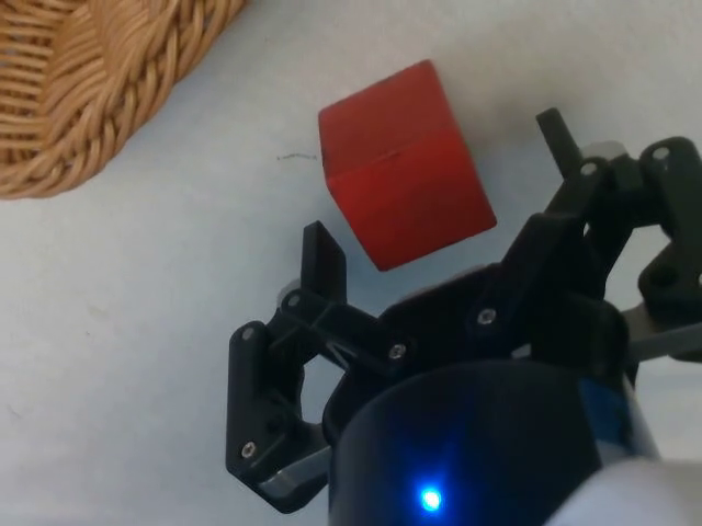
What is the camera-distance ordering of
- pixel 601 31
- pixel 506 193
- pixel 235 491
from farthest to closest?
pixel 235 491
pixel 506 193
pixel 601 31

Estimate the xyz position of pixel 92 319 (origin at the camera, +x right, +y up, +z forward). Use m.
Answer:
(-0.128, -0.022, 0.331)

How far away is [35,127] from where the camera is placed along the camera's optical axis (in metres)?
0.204

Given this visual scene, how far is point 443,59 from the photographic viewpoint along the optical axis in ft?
0.837

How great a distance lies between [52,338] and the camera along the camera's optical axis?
33.7 centimetres

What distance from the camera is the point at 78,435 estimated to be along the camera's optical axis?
0.393 meters

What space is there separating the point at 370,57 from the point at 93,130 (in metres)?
0.109

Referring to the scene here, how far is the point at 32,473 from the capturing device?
0.416 m

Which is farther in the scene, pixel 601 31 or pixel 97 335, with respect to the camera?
pixel 97 335

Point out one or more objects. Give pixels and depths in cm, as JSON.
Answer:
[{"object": "cube", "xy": [403, 164], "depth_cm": 22.4}]

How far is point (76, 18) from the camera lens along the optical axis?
0.704ft

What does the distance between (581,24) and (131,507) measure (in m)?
0.398

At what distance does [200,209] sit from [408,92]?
0.350 ft

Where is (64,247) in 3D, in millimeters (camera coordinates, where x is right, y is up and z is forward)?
(-129, 12, 299)

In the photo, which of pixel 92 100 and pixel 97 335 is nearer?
pixel 92 100

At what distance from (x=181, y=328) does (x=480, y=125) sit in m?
0.178

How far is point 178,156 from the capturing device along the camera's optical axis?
0.896 ft

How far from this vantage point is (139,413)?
384mm
